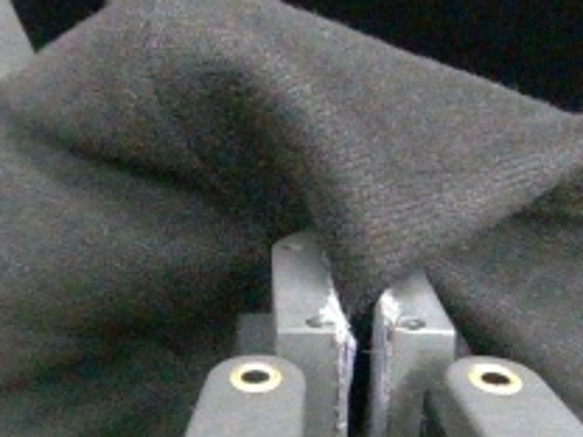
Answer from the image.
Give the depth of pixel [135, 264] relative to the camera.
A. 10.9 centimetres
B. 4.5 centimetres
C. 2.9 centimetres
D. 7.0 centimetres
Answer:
A. 10.9 centimetres
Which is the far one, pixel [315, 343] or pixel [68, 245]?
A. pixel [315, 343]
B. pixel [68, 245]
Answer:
B. pixel [68, 245]
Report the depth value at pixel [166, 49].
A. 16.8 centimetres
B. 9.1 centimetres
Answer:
B. 9.1 centimetres
